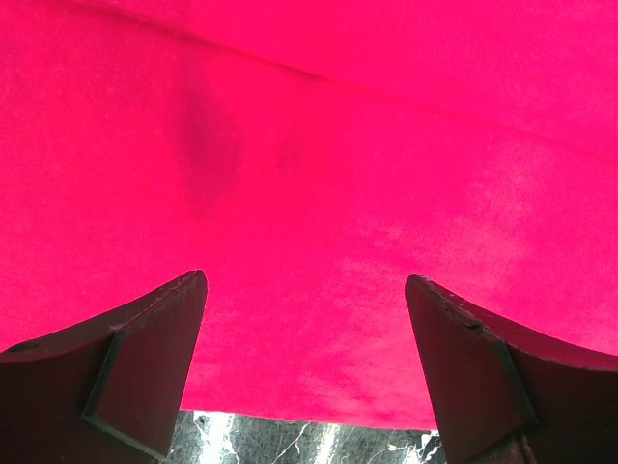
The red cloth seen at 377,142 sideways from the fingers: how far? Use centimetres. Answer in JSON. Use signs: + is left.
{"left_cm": -3.6}
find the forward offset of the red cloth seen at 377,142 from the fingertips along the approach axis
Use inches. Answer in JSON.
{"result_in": 3.3}
